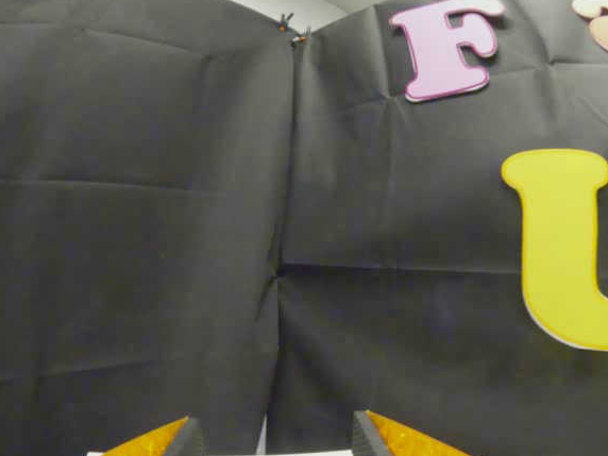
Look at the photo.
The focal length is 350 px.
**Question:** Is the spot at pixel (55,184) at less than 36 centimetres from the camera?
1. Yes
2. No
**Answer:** 2. No

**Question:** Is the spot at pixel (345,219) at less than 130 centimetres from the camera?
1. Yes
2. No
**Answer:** 1. Yes

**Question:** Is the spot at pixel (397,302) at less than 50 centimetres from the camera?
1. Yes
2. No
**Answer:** 2. No

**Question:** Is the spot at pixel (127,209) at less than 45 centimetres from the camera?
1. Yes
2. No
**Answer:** 2. No

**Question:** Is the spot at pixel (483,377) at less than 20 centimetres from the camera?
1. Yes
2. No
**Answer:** 2. No

